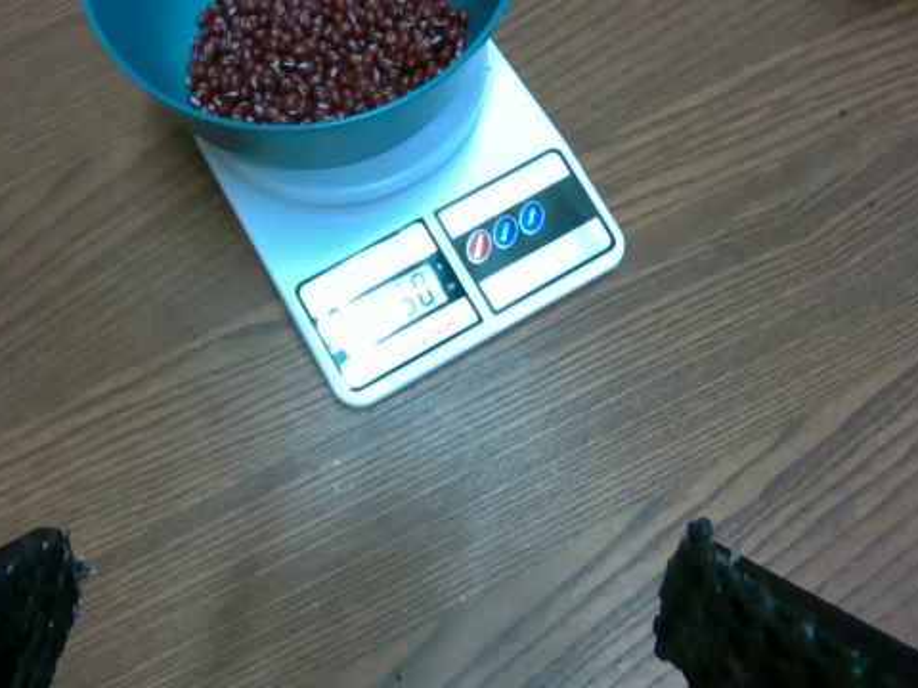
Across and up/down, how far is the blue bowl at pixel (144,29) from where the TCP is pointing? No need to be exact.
Left by 0.10 m, up by 0.08 m
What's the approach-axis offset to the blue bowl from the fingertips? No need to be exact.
0.22 m
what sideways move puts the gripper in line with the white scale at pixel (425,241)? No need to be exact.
Right by 0.02 m
